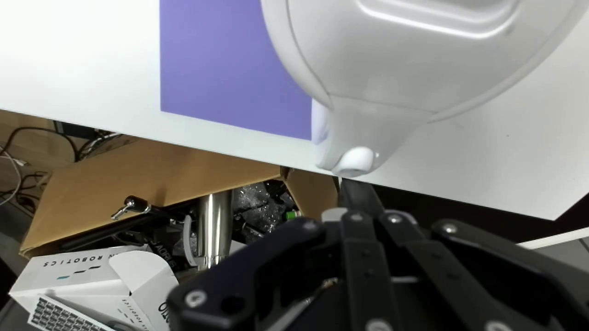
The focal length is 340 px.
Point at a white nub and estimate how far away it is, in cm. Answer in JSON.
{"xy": [355, 160], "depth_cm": 17.7}
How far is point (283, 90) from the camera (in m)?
0.343
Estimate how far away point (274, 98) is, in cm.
34.9
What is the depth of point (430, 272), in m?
0.091
